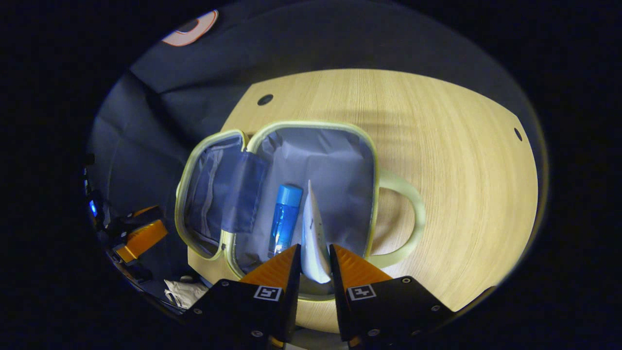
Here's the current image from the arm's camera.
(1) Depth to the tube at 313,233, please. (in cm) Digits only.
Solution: 11.4
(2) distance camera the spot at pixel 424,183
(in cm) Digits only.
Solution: 21.6
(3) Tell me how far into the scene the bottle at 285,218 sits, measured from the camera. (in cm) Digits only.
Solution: 23.5
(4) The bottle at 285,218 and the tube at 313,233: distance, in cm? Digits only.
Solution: 13.0
